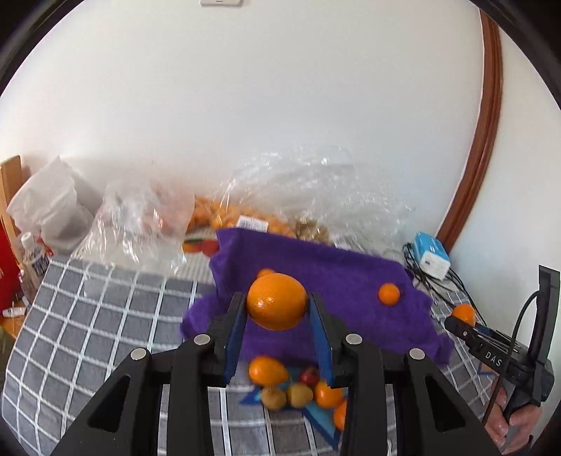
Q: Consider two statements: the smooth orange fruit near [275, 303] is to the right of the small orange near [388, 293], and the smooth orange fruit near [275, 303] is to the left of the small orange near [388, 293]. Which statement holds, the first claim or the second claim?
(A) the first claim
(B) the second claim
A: B
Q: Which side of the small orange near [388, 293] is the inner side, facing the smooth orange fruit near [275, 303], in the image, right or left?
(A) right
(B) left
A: B
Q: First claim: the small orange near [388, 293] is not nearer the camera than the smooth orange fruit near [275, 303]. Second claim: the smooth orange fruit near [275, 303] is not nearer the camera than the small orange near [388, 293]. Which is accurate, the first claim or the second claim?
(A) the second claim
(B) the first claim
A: B
